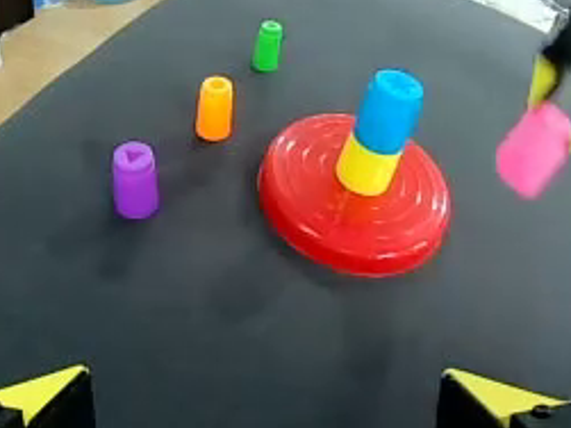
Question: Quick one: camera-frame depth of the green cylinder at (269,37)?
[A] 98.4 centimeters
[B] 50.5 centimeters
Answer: B

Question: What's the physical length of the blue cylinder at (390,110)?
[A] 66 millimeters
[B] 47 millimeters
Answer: A

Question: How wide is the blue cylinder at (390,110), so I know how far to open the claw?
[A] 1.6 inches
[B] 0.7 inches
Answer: A

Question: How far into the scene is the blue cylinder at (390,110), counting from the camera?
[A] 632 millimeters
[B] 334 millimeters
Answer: B

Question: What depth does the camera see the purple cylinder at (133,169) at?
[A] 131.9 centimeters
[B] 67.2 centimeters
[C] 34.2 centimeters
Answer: C

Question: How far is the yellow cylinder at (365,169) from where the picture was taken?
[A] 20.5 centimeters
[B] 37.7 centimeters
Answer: B

